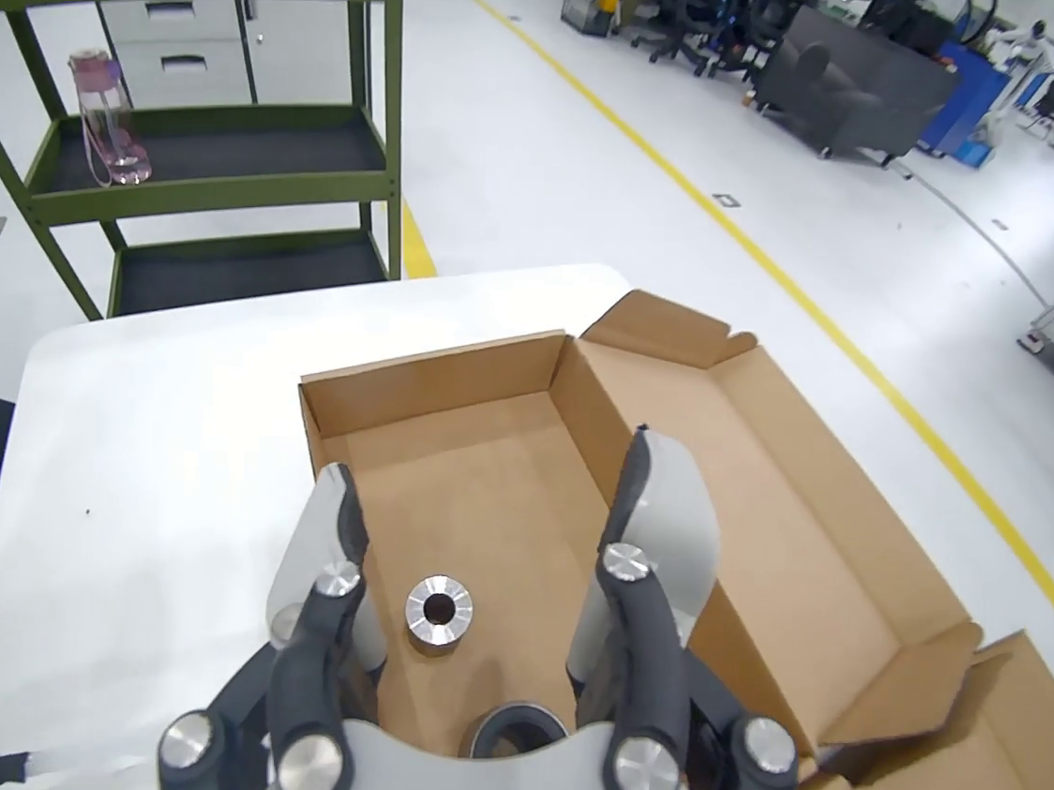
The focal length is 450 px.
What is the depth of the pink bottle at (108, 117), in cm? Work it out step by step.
Real size ≈ 8.2 cm
Edge pixels: (82, 126), (128, 111)
Size in pixels = √((128 − 82)² + (126 − 111)²) = 48 px
Depth = focal length × real size / size in pixels = 450 × 8.2 / 48 = 76.9 cm
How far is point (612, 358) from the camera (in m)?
0.368
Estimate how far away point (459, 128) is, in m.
1.988
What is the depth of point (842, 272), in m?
1.749
